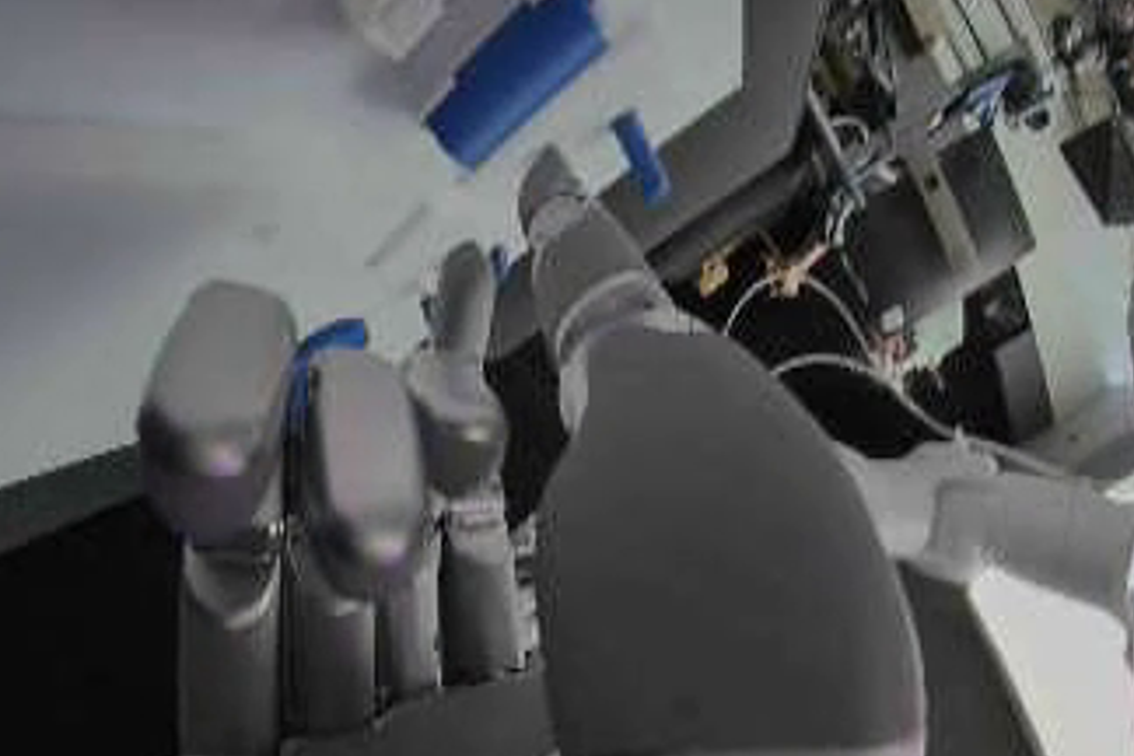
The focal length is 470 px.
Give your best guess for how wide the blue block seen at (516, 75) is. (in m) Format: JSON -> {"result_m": 0.025}
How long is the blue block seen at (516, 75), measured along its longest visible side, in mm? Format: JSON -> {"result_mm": 61}
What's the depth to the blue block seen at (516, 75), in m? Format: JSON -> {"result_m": 0.131}
